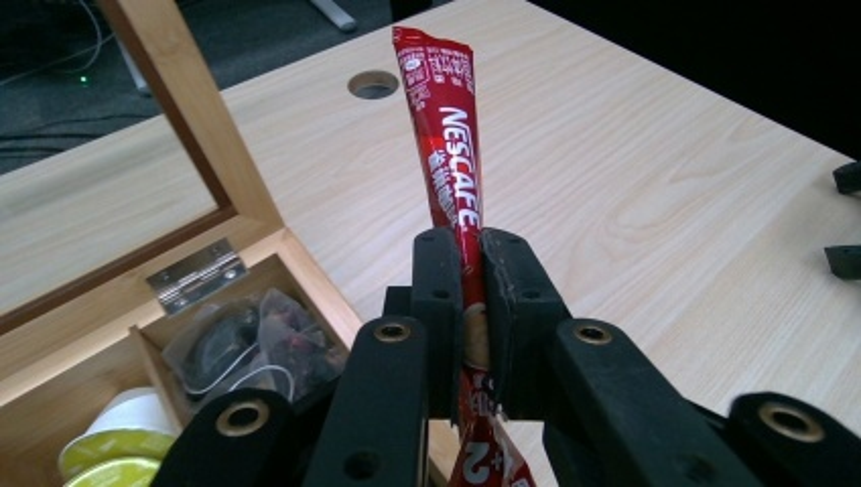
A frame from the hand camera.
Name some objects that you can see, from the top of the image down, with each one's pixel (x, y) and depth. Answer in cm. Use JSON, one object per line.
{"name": "clear plastic bag", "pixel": [267, 343], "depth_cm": 19.4}
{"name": "wooden box", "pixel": [65, 352], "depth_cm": 18.3}

